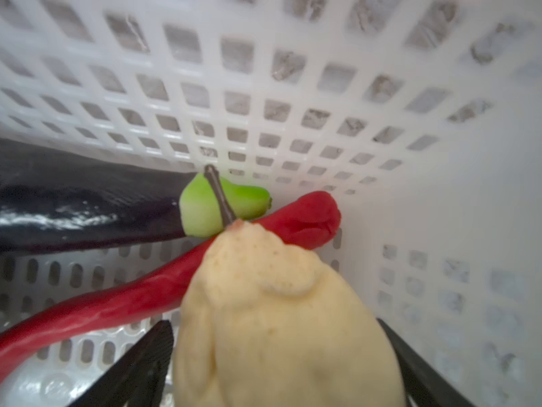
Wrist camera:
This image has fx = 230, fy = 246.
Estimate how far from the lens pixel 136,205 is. Depth: 0.080 m.
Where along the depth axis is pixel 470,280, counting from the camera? About 0.074 m from the camera.
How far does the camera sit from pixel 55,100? Roughly 0.066 m from the viewpoint.
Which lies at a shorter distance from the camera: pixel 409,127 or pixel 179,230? pixel 409,127
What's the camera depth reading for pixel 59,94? Around 0.063 m.
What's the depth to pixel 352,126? It's about 0.063 m away.
